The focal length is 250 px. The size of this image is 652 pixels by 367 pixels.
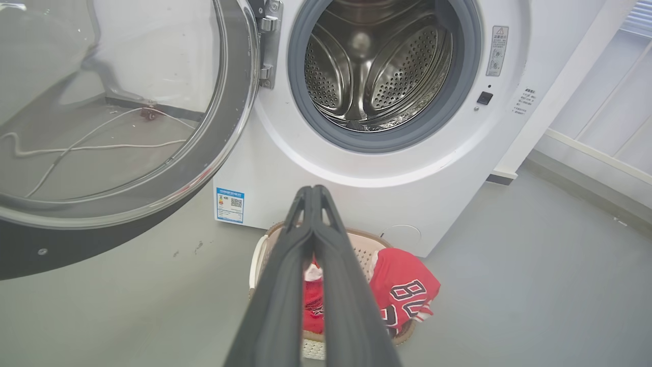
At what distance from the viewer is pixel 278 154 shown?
0.536 metres

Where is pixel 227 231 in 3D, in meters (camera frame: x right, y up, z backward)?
(-0.262, -0.153, -0.677)

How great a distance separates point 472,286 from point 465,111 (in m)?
0.525

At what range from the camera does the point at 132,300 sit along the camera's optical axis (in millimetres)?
495

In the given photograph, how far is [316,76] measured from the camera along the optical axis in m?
0.806

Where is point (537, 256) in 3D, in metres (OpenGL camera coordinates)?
(0.776, -0.294, -0.875)

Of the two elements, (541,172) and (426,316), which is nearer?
(426,316)

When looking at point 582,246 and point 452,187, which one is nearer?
point 452,187

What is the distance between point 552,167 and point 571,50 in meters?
1.586

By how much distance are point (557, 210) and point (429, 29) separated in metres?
1.121

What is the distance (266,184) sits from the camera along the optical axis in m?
0.584

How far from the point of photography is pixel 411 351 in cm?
52.7

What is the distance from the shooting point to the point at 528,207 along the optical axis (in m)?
1.146

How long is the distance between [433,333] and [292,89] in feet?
2.070

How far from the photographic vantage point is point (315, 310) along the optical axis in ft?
1.557

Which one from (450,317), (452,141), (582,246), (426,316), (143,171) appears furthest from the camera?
(582,246)

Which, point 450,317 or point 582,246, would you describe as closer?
point 450,317

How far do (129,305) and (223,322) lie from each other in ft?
0.628

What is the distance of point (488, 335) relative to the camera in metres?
0.594

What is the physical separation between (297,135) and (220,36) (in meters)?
0.258

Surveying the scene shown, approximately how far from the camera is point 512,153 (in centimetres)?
119.7

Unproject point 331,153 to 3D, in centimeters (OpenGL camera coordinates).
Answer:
(1.6, 4.8, -55.0)

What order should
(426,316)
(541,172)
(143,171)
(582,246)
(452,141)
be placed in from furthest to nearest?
(541,172) > (582,246) > (452,141) > (426,316) > (143,171)
